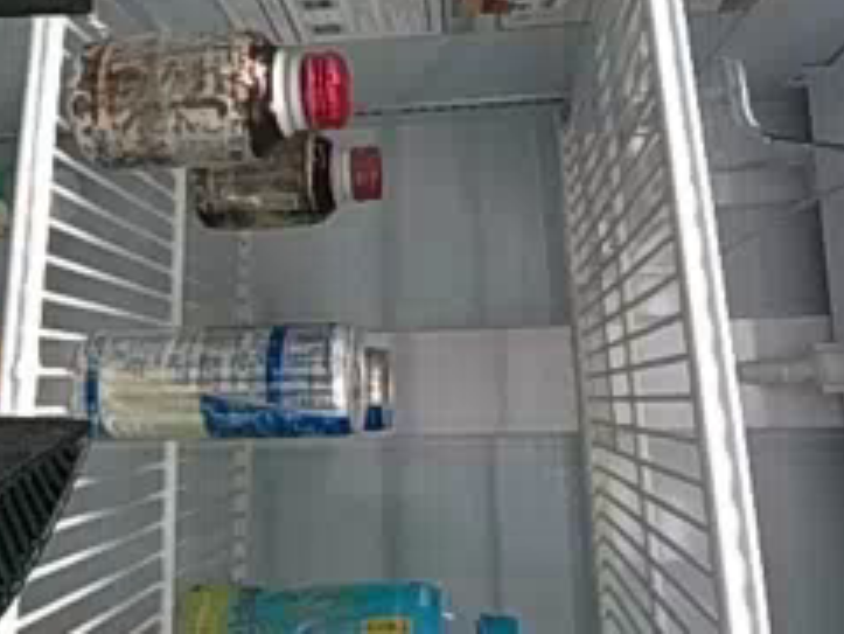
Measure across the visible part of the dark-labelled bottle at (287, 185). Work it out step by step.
True size ≈ 13.0 cm
Endpoints: (198, 215), (380, 155)
Size in the image = √((380 − 198)² + (215 − 155)²) = 192 px
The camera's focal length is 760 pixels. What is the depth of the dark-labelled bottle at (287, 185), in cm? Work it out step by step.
Distance from the camera = focal length × true size / size in the image = 760 × 13.0 / 192 = 51.5 cm
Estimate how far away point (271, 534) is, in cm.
63.2
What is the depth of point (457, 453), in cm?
62.4
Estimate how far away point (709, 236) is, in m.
0.290
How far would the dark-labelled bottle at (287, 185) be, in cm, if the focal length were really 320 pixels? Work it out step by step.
Distance from the camera = focal length × true size / size in the image = 320 × 13.0 / 192 = 21.7 cm
